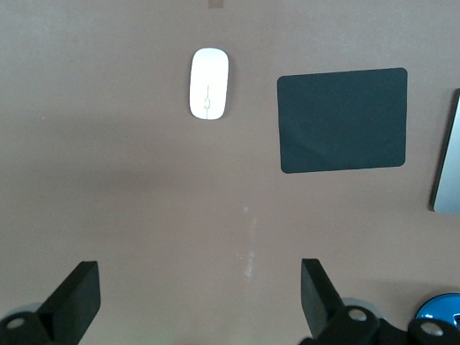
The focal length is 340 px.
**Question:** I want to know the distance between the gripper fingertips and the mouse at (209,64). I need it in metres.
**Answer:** 0.415

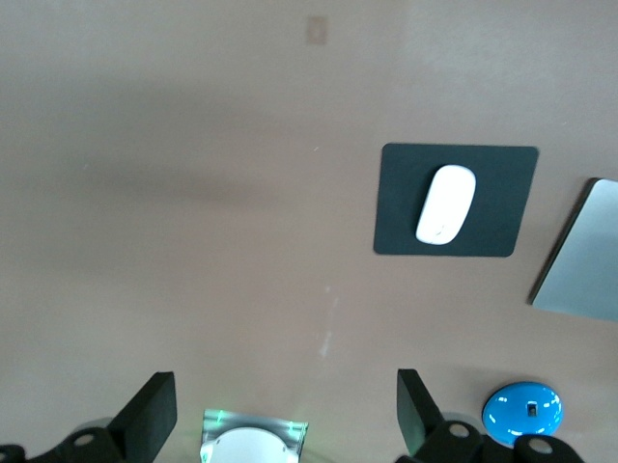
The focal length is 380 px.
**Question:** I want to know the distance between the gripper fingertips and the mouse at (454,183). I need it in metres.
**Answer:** 0.395

